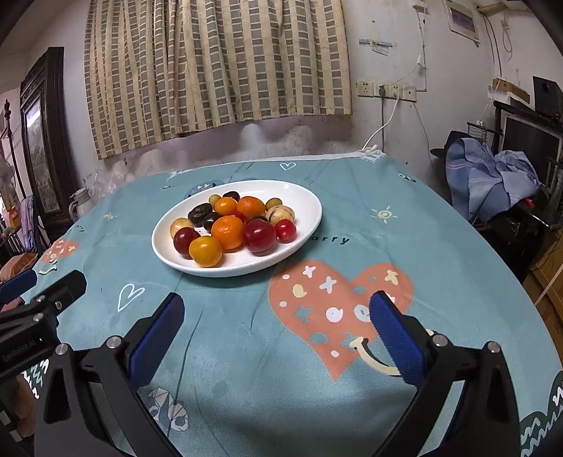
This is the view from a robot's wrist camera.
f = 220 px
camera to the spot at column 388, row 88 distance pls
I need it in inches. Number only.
34.6
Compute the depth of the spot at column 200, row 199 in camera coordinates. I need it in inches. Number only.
15.8
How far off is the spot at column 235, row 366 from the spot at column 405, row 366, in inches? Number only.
5.7
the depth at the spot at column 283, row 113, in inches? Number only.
36.7
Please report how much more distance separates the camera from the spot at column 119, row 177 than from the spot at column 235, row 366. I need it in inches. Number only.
37.4
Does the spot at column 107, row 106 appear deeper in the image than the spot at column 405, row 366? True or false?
true
